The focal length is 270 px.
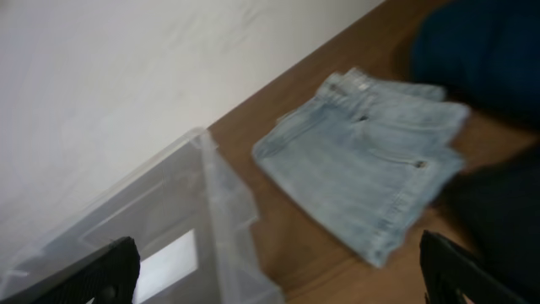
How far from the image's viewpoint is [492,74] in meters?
0.303

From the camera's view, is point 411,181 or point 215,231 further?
point 411,181

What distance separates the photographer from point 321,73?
0.535 m

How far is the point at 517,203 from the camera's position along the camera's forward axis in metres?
0.238

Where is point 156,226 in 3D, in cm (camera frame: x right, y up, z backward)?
(-19.3, -13.1, -47.3)

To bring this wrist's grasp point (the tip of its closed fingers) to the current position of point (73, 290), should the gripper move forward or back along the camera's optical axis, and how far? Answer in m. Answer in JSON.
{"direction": "back", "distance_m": 0.029}

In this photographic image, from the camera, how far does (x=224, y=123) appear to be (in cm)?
59.9

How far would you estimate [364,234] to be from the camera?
28.2 centimetres

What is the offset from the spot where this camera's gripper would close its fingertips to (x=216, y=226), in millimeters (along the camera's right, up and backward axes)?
(-46, -33, -151)

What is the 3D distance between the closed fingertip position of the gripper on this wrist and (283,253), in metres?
0.275

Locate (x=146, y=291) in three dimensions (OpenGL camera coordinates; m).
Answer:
(-0.190, -0.220, -0.425)

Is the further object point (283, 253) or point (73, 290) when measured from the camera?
point (283, 253)

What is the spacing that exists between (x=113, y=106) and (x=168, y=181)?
233 mm

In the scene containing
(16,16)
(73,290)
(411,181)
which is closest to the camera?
(73,290)

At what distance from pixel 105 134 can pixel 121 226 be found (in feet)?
0.720

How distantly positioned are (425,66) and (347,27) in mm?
261

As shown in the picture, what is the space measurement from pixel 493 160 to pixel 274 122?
0.328 m

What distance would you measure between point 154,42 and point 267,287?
0.439 meters

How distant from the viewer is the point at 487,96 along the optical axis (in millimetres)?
316

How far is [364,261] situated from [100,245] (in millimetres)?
424

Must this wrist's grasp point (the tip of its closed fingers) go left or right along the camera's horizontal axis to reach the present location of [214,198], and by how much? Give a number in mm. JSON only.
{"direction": "left", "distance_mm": 52}

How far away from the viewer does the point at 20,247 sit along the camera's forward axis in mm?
682

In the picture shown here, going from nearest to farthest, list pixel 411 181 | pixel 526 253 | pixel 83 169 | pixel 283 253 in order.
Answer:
pixel 526 253
pixel 411 181
pixel 283 253
pixel 83 169

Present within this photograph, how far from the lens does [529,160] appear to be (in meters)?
0.266

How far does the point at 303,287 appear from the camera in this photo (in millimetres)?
314

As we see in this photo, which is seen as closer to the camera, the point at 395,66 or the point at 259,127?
the point at 395,66

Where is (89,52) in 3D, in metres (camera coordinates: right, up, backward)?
(-0.305, 0.168, -0.465)
